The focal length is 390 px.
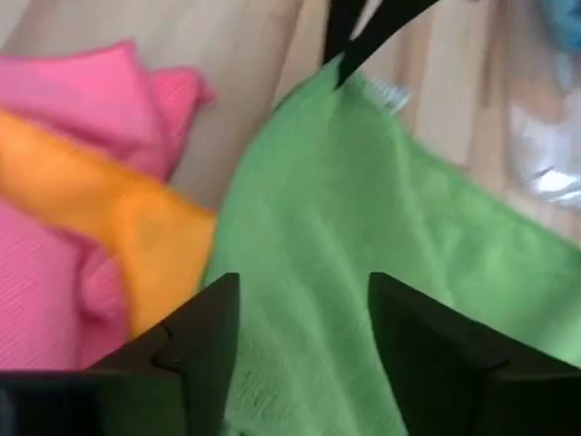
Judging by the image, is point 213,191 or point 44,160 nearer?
point 44,160

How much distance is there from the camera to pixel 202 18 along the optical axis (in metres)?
0.231

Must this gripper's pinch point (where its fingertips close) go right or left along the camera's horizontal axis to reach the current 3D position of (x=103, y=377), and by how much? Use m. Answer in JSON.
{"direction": "left", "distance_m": 0.023}

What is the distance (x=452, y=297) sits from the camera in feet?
0.729

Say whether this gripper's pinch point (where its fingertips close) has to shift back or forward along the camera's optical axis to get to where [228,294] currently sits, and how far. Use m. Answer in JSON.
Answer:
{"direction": "back", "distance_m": 0.021}

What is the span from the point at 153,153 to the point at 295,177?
70mm

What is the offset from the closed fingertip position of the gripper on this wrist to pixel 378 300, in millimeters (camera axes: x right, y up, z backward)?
(16, -2, 10)

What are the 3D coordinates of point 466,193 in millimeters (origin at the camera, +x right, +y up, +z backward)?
(112, 16, -256)

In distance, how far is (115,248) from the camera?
151mm

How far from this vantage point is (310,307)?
17.0 centimetres

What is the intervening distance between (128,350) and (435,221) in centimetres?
20.3

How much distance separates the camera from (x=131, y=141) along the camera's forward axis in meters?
0.181

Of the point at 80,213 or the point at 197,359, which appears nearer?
the point at 197,359

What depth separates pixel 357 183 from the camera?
0.202 metres

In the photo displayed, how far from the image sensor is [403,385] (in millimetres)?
86

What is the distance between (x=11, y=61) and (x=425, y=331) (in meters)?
0.216

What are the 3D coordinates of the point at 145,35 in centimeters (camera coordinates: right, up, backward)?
(-8.2, 10.2, -21.7)

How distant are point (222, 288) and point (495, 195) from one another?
231mm

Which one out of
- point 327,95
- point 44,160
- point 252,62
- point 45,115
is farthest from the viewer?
point 252,62

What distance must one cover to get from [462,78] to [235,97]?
6.57 inches

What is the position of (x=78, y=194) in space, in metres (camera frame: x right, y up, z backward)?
(-0.081, 0.009, -0.146)

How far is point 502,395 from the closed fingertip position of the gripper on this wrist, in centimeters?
5.9

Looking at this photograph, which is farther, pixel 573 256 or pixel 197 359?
pixel 573 256

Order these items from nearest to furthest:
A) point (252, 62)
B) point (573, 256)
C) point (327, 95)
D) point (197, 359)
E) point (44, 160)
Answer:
point (197, 359) → point (44, 160) → point (327, 95) → point (252, 62) → point (573, 256)

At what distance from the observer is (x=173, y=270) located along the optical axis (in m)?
0.144

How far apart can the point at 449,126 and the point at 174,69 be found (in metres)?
0.179

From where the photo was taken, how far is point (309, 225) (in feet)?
0.604
